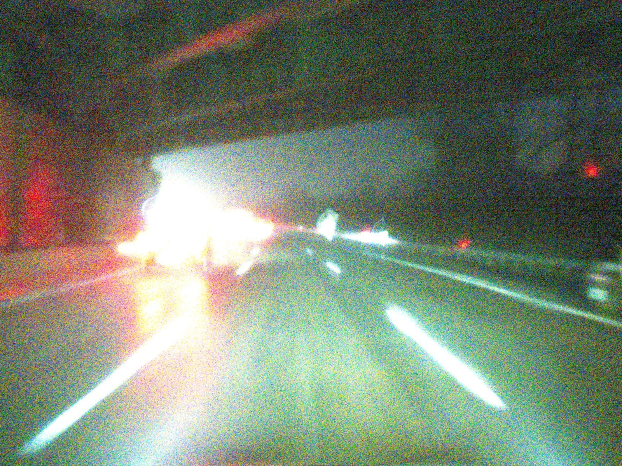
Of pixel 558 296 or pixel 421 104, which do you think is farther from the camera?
pixel 421 104

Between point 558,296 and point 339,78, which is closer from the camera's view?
point 558,296

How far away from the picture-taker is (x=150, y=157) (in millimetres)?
34876

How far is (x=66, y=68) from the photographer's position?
881 inches

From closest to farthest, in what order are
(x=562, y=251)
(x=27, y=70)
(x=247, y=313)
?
(x=247, y=313), (x=27, y=70), (x=562, y=251)

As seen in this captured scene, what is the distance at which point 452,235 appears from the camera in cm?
5180

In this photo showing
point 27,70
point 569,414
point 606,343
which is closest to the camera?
point 569,414

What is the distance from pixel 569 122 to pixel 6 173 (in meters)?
45.7

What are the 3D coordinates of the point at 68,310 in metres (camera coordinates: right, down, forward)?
(-4.31, 1.31, 11.28)

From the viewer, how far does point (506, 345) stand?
27.3 ft

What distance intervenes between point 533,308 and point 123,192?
20.1 m

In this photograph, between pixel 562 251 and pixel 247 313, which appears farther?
pixel 562 251

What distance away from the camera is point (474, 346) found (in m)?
8.22

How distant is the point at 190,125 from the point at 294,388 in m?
25.6

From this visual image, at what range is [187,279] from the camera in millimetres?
18414

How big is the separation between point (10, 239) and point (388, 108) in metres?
10.9

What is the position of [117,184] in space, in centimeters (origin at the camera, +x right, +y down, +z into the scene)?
(-805, -192, 2637)

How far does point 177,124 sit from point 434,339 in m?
23.9

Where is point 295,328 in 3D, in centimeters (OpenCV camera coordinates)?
(-24, 137, 943)

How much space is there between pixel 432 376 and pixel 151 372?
2.92m

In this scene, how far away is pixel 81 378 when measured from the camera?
6195 millimetres

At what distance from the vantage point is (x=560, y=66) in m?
14.0

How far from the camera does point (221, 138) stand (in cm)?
2717
